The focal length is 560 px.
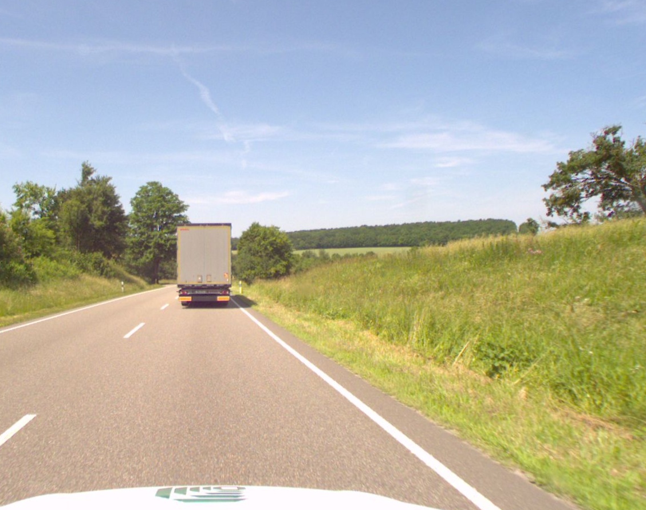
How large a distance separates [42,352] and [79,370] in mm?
2629

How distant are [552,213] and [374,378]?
4200cm

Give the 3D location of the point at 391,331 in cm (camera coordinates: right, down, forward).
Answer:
(137, 172, 1323)

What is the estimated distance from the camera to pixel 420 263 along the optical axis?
23.8 m

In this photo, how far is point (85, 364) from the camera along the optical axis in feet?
29.0

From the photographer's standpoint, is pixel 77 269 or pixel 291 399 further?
pixel 77 269

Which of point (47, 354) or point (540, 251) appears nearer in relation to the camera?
point (47, 354)

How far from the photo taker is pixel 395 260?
28.9 metres

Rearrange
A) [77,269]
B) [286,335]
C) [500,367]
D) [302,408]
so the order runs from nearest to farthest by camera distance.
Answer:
[302,408] → [500,367] → [286,335] → [77,269]

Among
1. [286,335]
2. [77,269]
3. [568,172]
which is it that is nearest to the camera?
[286,335]

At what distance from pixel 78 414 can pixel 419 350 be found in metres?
7.40

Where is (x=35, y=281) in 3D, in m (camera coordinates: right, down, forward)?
(-19.21, 1.68, 33.67)

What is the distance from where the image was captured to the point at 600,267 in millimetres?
13311

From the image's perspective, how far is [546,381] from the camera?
25.5 feet

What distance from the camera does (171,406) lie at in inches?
244

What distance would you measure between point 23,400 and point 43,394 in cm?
39

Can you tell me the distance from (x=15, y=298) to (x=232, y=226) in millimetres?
11721

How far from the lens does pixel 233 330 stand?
15159mm

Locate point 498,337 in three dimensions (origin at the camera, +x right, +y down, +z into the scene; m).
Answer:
(2.39, 1.21, 8.87)

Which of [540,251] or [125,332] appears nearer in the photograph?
[125,332]

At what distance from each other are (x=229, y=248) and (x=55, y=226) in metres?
39.2

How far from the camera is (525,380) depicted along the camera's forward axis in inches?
325

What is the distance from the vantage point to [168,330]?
15.0 m
